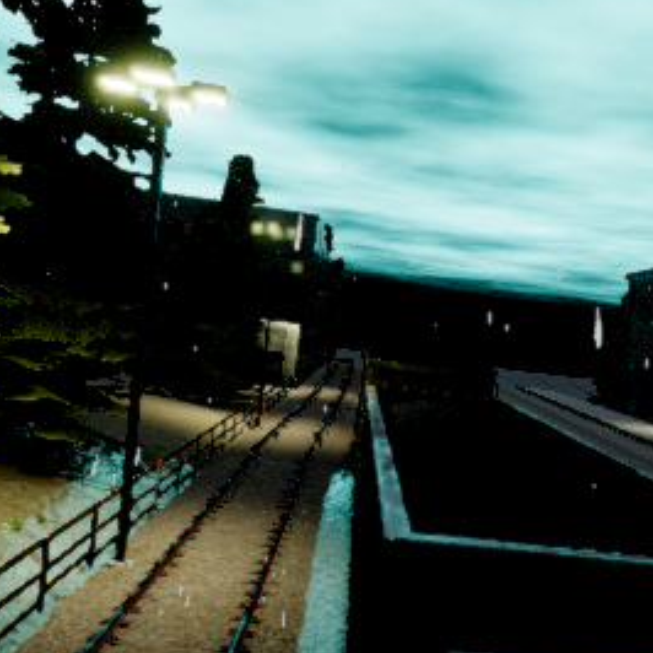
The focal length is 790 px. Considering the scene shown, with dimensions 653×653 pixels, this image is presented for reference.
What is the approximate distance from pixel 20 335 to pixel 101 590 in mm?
8710

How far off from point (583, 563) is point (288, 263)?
69800 mm

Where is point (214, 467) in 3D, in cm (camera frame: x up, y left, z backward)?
(-519, 385, -2860)

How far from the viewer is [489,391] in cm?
1815

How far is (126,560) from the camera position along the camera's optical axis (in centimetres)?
1712

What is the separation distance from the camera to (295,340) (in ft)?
214

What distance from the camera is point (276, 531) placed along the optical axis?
20.3 metres

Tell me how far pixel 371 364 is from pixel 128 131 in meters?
10.0

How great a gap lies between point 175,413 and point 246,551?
795 inches

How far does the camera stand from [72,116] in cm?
2290

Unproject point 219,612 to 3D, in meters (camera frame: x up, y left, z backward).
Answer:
(-5.33, 1.91, -14.46)

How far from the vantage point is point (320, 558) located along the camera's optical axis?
1857 cm

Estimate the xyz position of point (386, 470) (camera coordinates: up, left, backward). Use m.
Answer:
(-1.25, -0.53, -6.60)

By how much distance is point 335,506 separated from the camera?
2398cm

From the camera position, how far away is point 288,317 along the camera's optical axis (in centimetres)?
7364

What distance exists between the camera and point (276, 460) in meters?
30.9
